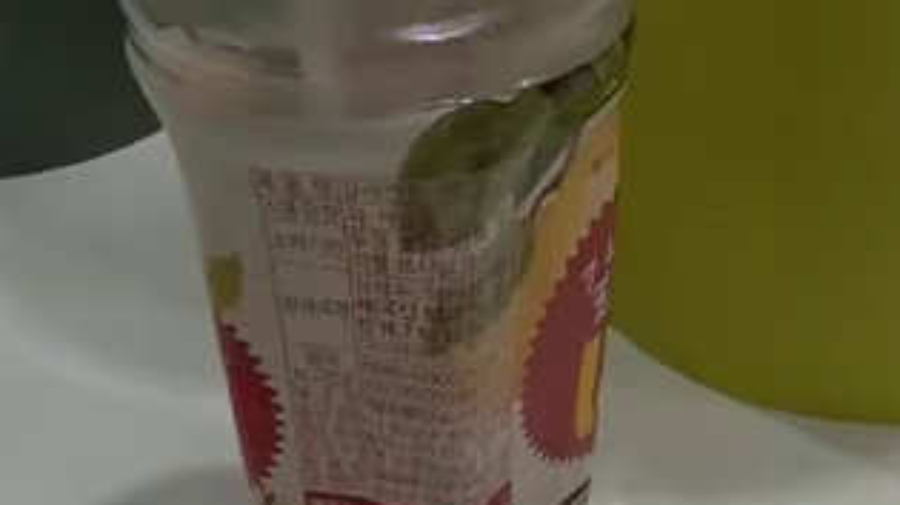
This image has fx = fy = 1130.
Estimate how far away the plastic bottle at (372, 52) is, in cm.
13.9
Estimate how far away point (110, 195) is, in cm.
36.9
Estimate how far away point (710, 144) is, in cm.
23.7
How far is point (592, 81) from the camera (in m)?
0.136
